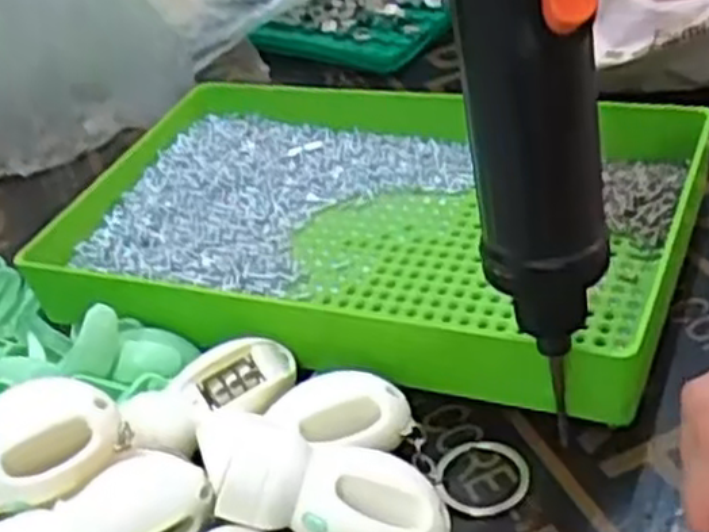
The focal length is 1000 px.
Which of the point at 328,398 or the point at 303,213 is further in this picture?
the point at 303,213

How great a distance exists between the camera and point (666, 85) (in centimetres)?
46.8

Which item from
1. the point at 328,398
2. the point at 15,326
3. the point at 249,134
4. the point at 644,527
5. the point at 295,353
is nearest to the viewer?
the point at 644,527

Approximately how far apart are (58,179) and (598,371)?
0.33m

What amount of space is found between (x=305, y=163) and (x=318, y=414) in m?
0.16

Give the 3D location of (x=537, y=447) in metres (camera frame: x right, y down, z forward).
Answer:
(0.059, 0.058, 0.321)

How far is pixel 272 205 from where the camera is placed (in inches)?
16.91

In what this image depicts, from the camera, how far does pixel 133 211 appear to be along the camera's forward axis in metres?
0.43

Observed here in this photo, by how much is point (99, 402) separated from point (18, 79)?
21.3cm

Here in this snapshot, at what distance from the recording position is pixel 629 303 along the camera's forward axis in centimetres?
35.1

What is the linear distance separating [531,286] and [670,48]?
217 mm

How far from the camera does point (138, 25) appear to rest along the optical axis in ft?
1.54

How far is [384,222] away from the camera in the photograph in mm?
416

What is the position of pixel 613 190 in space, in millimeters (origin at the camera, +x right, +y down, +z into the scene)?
(102, -30, 393)

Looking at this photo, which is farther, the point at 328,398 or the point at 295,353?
the point at 295,353

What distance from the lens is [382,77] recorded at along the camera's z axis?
0.55 metres

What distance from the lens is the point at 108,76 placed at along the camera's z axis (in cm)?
48.0

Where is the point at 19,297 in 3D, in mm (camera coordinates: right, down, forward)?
(-140, 13, 423)

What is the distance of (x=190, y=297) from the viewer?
0.36 metres

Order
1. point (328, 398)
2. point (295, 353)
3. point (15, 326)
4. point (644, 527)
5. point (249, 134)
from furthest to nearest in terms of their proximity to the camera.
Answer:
point (249, 134), point (15, 326), point (295, 353), point (328, 398), point (644, 527)

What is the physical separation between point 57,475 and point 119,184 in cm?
18.4

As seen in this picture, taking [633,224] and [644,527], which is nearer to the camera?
[644,527]

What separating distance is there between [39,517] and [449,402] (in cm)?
13.6
